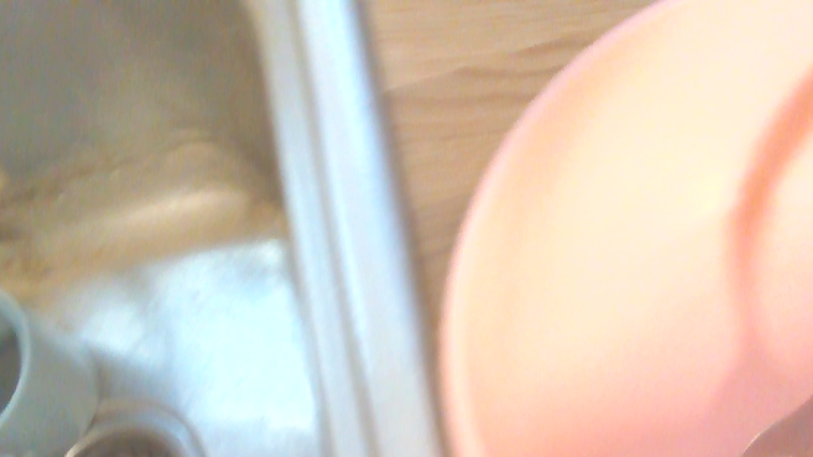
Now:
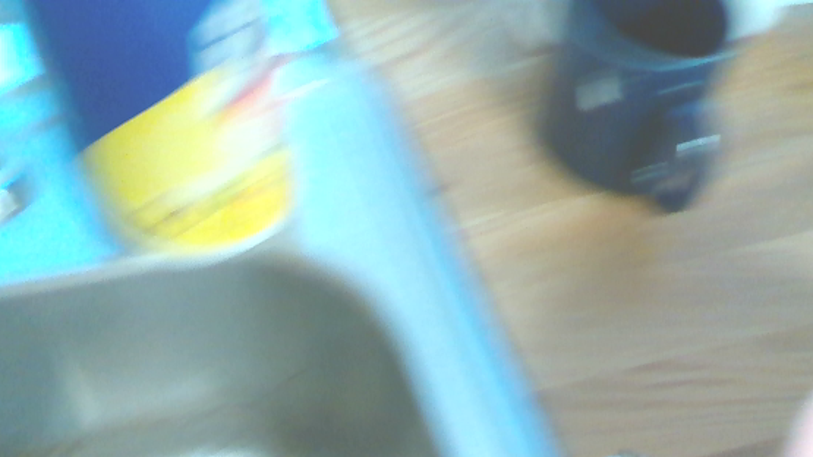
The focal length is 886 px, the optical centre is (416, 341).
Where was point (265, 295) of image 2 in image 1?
[151, 7]
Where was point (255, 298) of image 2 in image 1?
[143, 12]
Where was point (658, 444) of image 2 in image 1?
hidden
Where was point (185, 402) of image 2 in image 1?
[146, 139]
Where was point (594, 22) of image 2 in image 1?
out of view
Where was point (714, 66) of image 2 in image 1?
out of view
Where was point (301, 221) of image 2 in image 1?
out of view
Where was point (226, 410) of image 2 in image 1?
[190, 147]
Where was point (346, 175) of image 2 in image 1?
out of view
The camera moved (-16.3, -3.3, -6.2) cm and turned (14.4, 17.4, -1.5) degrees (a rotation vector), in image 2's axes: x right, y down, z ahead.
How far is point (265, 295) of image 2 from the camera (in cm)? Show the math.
In image 1: (151, 7)
Lens distortion: small
With the camera's turn undone = (151, 7) rotated by (-14.4, -17.4, 1.5) degrees = (-145, 205)
Shift in x = -145 - 265 = -410 px
Pixels from centre = -145 - 416 = -561 px
Depth = (focal length * move right - pixels from centre * move ahead) / shift = (886 * (-16.3) - (-561) * (-6.2)) / (-410) = (-14441.8 - 3478.2) / (-410) = -17920 / (-410) = 43.7 cm
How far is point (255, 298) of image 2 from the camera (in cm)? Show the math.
In image 1: (143, 12)
Lens distortion: small
With the camera's turn undone = (143, 12) rotated by (-14.4, -17.4, 1.5) degrees = (-156, 209)
Shift in x = -156 - 255 = -411 px
Pixels from centre = -156 - 416 = -572 px
Depth = (focal length * move right - pixels from centre * move ahead) / shift = (886 * (-16.3) - (-572) * (-6.2)) / (-411) = (-14441.8 - 3546.4) / (-411) = -17988.2 / (-411) = 43.8 cm
